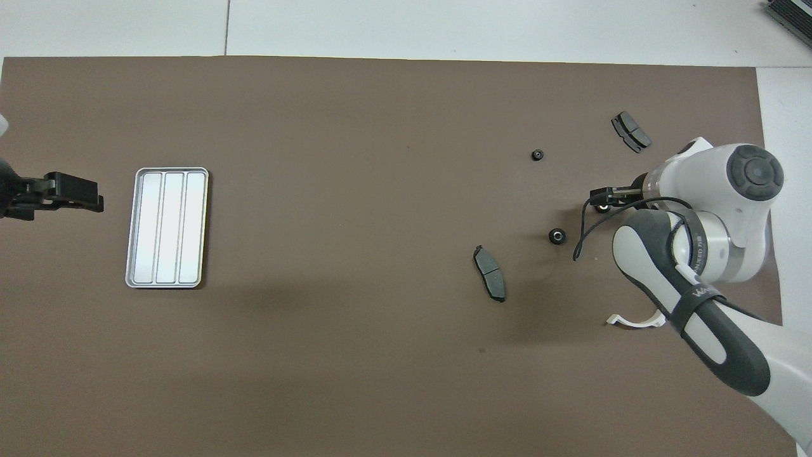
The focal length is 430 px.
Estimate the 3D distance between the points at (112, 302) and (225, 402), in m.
0.30
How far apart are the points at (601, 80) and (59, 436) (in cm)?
128.1
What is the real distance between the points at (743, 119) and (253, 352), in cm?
112.2
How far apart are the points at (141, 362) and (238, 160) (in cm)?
43.2
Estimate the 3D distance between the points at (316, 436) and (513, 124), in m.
0.73
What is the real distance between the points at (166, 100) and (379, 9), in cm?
49.6
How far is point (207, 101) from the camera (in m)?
0.92
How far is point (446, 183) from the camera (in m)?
0.89
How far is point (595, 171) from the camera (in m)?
0.90
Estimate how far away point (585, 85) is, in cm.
92.4
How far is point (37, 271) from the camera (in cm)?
85.7
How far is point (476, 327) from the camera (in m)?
0.86
